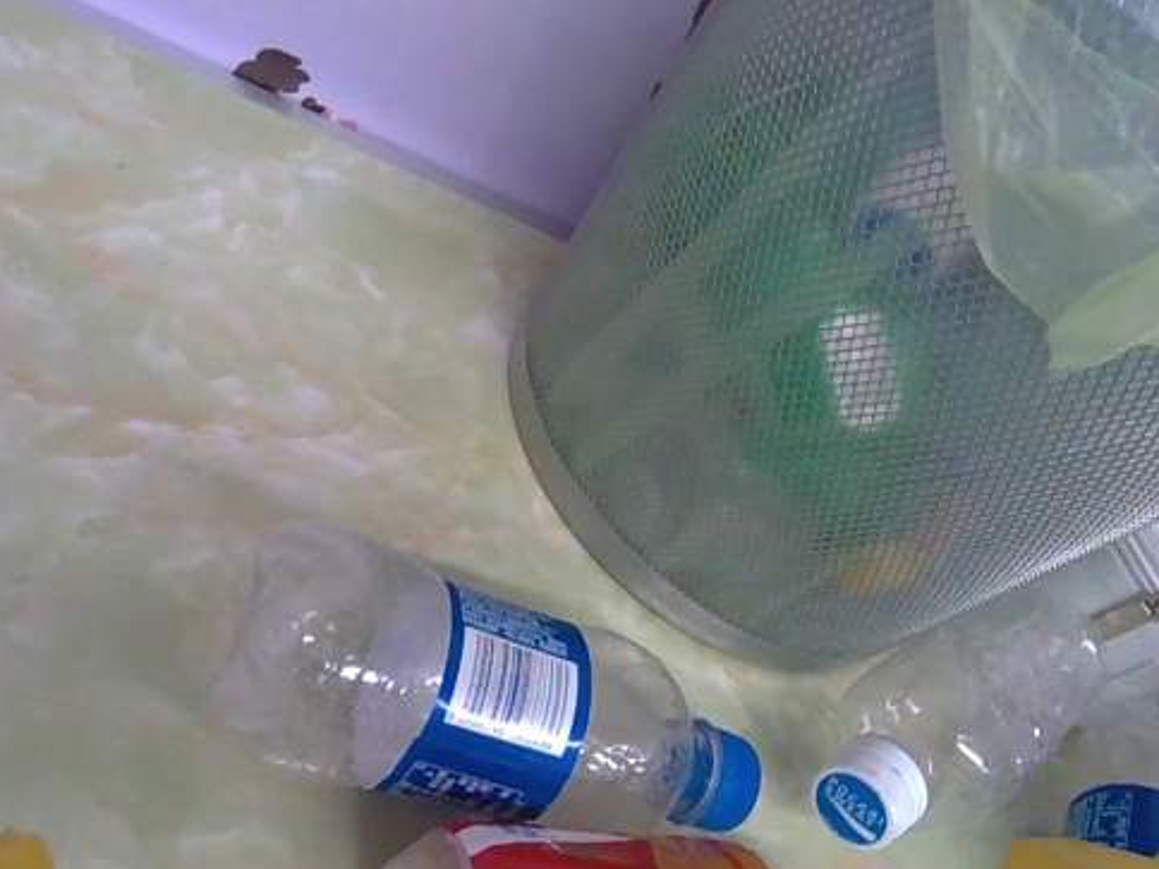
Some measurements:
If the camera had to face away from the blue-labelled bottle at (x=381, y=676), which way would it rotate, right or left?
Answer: Right.
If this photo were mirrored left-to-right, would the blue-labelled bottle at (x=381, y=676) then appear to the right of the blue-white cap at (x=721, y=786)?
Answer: Yes.
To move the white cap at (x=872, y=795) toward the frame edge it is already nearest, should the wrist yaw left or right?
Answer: Left.
